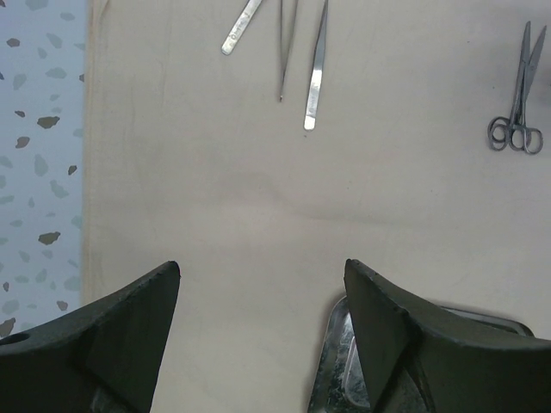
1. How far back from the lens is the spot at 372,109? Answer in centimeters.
Its depth is about 34.2cm.
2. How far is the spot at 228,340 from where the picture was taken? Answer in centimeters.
33.7cm from the camera.
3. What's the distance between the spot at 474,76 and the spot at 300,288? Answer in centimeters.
Around 29.1cm.
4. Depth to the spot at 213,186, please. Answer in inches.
12.9in from the camera.
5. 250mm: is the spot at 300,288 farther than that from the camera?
yes
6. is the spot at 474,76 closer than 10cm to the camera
no
